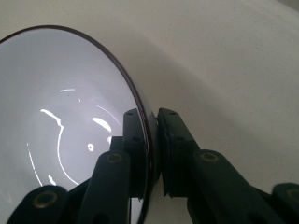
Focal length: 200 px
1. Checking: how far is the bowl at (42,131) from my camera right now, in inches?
Estimated at 5 in.
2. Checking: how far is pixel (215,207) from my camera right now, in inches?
Estimated at 2 in.
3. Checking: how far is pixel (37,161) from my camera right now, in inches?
Estimated at 5 in.
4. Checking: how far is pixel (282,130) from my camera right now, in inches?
Estimated at 5 in.
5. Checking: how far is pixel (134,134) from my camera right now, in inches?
Estimated at 3 in.
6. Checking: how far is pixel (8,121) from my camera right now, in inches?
Estimated at 4 in.
